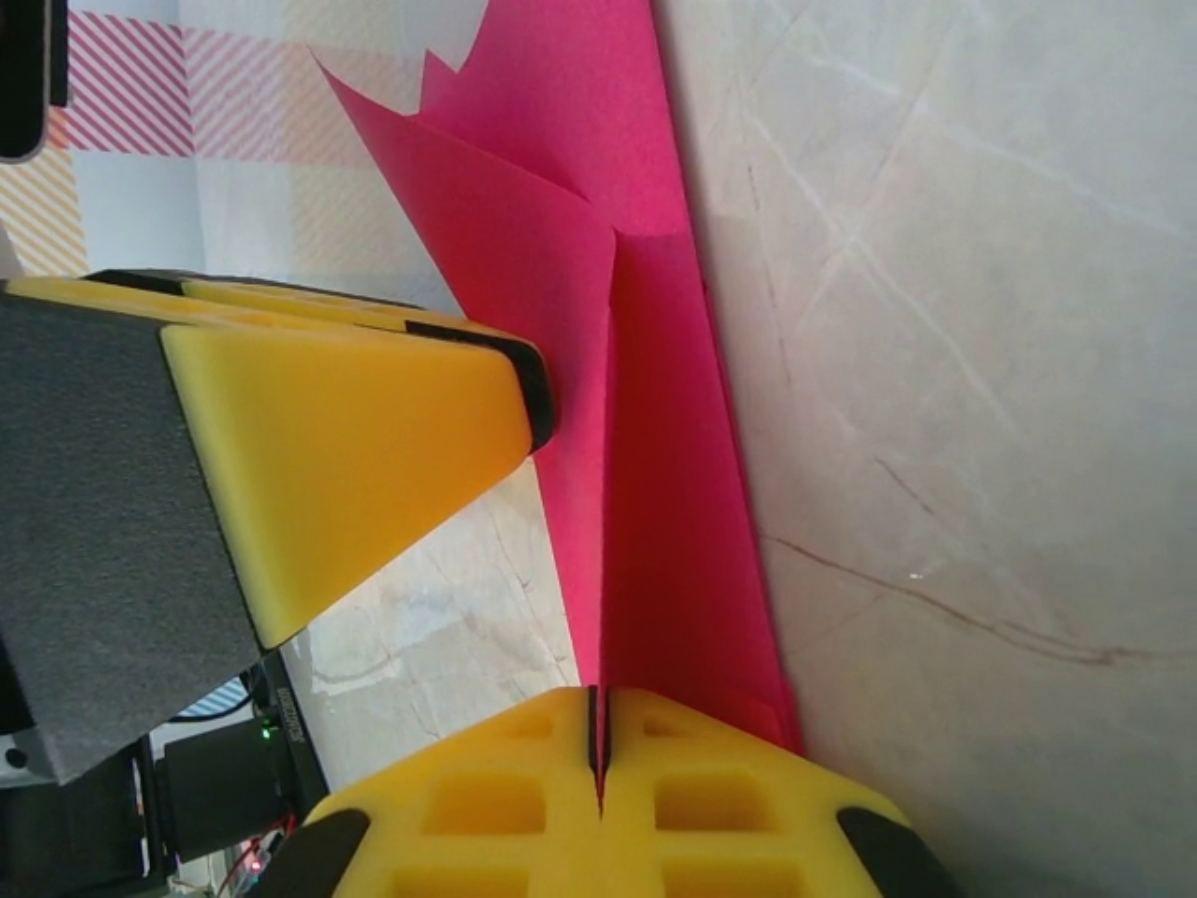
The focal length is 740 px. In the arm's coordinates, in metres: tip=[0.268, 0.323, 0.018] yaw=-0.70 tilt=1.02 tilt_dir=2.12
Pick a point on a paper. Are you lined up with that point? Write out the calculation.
Paper: at (533, 173)
Going straight down, the gripper lands at: (665, 705)
Gap right in the picture ~ -0.024 m
Gap up in the picture ~ 0.072 m
Picture right, in the arm's axes = (cos(yaw), sin(yaw)) = (cos(-0.70), sin(-0.70)) = (0.765, -0.644)
Picture up, in the arm's axes = (-sin(yaw), cos(yaw)) = (0.644, 0.765)
Move = gap right * picture right + gap up * picture up = -0.024 * (0.765, -0.644) + 0.072 * (0.644, 0.765) = (0.028, 0.071) m
New position = tip + move = (0.268, 0.323) + (0.028, 0.071) = (0.296, 0.394) m
Length of the move = sqrt(0.028**2 + 0.071**2) = 0.076 m
Lined up (within 0.02 m)? 0.076 >= 0.02, so no
